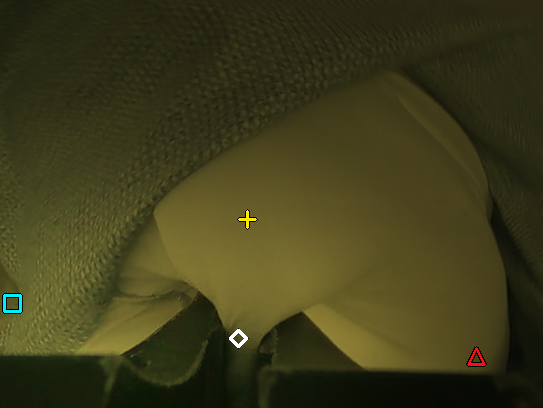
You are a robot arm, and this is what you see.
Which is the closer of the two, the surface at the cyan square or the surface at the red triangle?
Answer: surface at the red triangle
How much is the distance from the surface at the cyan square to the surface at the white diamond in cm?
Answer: 29.1
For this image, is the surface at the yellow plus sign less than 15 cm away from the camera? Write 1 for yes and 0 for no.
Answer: 1
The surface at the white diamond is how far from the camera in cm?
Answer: 8.9
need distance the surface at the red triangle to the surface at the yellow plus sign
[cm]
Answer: 10.5
